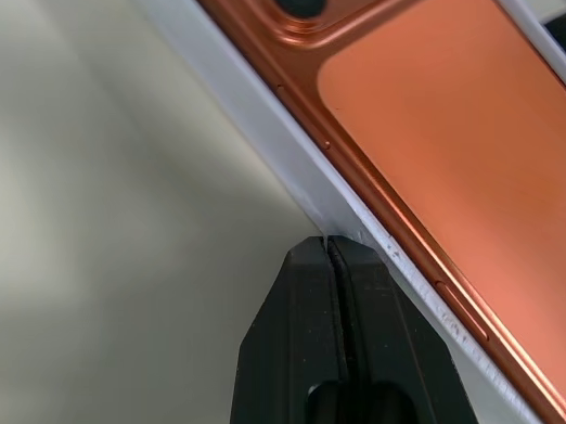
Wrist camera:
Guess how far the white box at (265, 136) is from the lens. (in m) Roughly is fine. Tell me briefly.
The white box at (265, 136) appears at a camera distance of 0.09 metres.
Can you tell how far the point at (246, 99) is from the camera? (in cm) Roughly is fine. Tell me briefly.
The point at (246, 99) appears at a camera distance of 9 centimetres.
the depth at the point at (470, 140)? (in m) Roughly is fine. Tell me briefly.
In camera coordinates, the point at (470, 140) has a depth of 0.10 metres.
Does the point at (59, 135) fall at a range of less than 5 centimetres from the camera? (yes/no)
no
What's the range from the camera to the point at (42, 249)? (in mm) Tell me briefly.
From the viewpoint of this photo, the point at (42, 249) is 84 millimetres away.
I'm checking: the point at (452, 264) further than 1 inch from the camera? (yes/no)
yes
